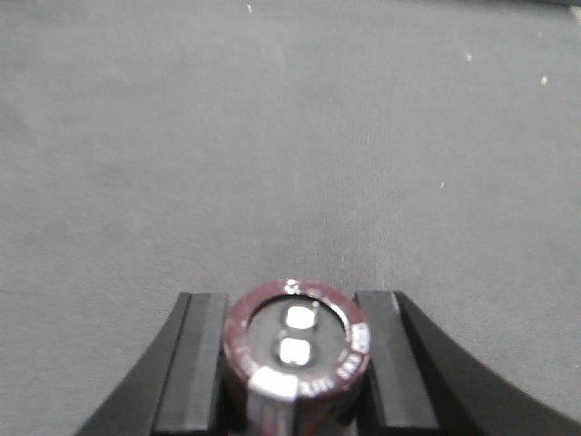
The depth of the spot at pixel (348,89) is 22 inches.
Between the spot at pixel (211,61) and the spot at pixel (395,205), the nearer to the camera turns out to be the spot at pixel (395,205).
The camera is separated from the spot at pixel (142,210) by 16 inches.
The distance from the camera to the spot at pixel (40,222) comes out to 16 inches.
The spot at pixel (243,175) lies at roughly 18 inches from the camera.
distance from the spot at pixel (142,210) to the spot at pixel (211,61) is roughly 10 inches
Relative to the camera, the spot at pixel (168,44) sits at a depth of 24 inches.
